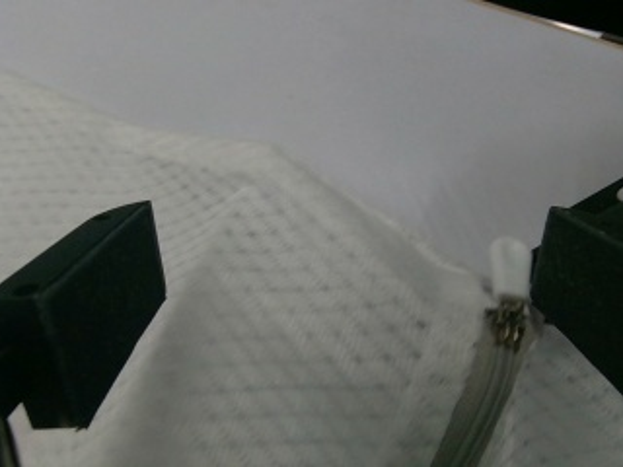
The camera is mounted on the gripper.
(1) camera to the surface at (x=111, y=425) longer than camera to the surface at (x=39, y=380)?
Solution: yes
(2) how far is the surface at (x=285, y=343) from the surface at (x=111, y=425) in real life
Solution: Around 2.3 inches, point to point.
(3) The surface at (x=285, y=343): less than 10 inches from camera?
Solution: yes
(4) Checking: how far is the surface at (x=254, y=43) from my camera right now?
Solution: About 8.1 inches from the camera.
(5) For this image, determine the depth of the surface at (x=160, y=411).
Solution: The surface at (x=160, y=411) sits about 5.2 inches away.
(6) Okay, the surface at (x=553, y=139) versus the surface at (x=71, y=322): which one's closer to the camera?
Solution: The surface at (x=71, y=322) is in front.
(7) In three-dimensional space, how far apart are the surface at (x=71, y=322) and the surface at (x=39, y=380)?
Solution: That's roughly 0.4 inches.
